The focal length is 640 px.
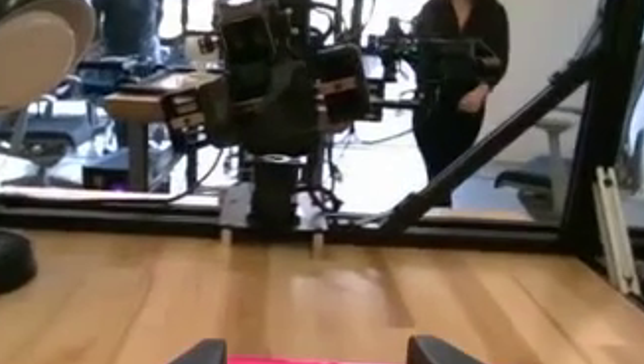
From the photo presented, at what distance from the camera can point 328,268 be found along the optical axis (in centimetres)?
68.8

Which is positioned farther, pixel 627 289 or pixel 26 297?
pixel 627 289

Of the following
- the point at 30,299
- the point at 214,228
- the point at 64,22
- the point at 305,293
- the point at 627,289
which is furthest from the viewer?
the point at 214,228

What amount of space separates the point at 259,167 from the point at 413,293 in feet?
0.77

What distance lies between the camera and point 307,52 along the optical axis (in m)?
0.59

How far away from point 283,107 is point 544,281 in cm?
34.8

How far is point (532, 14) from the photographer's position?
4192 millimetres

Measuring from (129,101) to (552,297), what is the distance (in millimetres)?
1558

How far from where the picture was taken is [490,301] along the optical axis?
63.5 centimetres

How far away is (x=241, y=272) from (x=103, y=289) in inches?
5.60

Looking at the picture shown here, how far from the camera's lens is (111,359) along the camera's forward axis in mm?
465

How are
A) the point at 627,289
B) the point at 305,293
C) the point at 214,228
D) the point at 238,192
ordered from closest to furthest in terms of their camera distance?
the point at 305,293 → the point at 627,289 → the point at 214,228 → the point at 238,192

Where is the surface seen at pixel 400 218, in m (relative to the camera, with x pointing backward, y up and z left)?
(-0.774, -0.045, -0.091)

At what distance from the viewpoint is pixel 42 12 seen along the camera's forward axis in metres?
0.48

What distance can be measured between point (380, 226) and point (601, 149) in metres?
0.26

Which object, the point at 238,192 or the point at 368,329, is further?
the point at 238,192

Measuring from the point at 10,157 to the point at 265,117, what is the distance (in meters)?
3.27

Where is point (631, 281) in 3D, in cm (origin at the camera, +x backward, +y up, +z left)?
(-69.1, -10.6, -32.2)

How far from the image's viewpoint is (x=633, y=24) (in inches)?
28.79

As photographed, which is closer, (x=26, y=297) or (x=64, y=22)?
(x=64, y=22)

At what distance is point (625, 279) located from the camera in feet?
2.27

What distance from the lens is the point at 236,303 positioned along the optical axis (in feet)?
1.91

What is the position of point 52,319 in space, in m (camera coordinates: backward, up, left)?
(-0.519, -0.117, 0.231)
